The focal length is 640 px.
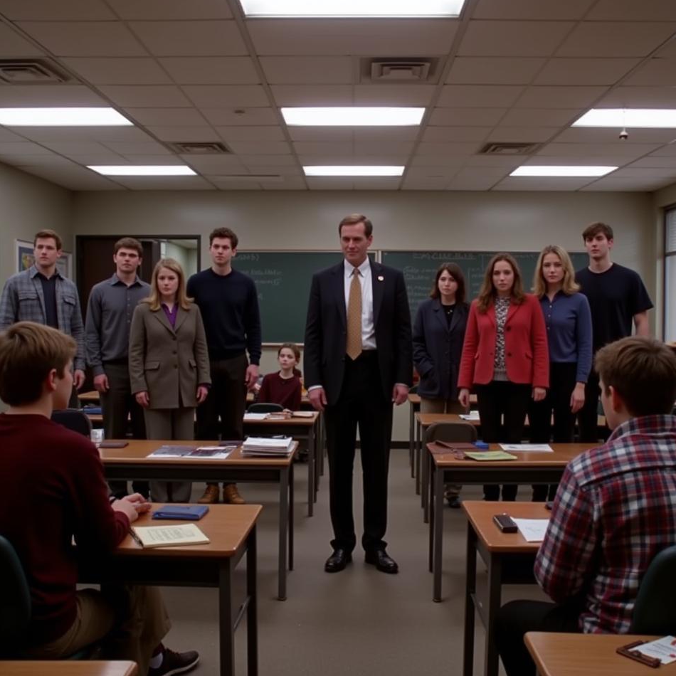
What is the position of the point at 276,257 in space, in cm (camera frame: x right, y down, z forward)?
(-73, -96, 758)

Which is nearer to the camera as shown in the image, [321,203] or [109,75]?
[109,75]

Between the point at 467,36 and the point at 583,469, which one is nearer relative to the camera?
the point at 583,469

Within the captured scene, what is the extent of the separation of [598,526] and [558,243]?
6.70m

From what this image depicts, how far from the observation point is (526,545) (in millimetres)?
1780

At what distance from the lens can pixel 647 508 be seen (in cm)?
128

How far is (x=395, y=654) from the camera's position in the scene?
2514mm

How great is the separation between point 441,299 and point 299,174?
2.84 m

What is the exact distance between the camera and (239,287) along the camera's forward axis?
4148 millimetres

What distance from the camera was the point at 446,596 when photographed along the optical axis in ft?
10.0

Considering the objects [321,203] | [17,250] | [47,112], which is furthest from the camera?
[321,203]

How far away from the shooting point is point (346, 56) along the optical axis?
11.8 feet

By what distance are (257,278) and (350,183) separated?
61.9 inches

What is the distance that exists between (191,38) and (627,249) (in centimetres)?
584

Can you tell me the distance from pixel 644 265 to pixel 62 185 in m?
6.79

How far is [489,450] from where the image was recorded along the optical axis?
2946 mm

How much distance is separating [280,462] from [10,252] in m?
4.74

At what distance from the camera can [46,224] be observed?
7.00 metres

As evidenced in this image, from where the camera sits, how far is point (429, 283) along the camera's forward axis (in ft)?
24.8

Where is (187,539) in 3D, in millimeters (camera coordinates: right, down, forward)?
(-418, 559, 1762)

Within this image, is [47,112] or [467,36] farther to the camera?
[47,112]

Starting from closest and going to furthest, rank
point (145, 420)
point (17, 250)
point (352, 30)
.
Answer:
point (352, 30) < point (145, 420) < point (17, 250)

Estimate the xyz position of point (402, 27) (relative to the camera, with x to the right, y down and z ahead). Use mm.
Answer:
(327, -1576, 3251)
